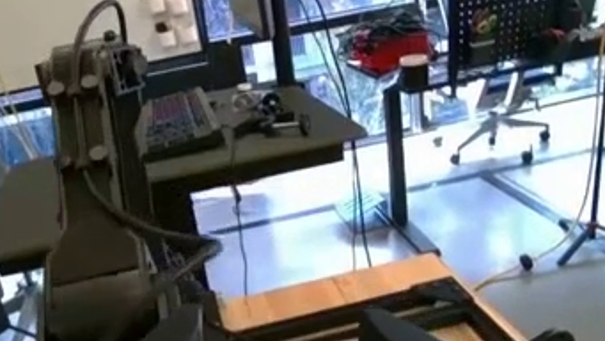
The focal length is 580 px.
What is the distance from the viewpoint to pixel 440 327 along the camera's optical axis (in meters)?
0.734

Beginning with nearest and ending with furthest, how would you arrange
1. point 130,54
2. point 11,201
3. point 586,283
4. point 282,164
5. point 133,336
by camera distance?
1. point 133,336
2. point 130,54
3. point 282,164
4. point 11,201
5. point 586,283

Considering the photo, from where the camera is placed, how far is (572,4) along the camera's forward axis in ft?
7.616

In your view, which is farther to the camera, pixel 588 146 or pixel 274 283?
pixel 588 146

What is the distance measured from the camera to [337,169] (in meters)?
3.631

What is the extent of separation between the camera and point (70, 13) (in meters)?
2.931

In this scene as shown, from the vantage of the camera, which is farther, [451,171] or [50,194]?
[451,171]

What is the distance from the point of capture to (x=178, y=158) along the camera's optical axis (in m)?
1.076

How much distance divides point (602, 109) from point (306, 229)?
54.23 inches

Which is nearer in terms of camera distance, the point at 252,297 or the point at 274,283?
the point at 252,297

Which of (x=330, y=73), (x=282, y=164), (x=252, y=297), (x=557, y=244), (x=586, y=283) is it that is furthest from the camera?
(x=330, y=73)

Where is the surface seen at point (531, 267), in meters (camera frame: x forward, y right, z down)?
(2.407, 0.920, 0.398)

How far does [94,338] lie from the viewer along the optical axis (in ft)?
1.030

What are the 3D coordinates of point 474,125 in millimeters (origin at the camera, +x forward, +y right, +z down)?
(3734, 1049, -268)

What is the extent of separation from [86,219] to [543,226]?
104.85 inches

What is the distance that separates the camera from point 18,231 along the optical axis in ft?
3.468

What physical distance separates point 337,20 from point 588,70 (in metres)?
1.589

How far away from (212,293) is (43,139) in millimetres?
2596

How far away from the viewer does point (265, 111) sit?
1222 millimetres

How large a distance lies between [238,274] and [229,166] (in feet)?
5.345

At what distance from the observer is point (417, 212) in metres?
3.014

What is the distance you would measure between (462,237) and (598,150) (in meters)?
0.649

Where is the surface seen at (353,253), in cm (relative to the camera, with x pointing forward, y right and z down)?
(264.3, 22.8, 38.0)
